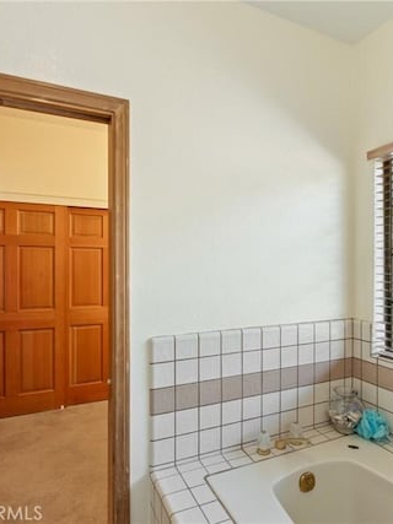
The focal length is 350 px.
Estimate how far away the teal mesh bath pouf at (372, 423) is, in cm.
169.6
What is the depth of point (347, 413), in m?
1.771
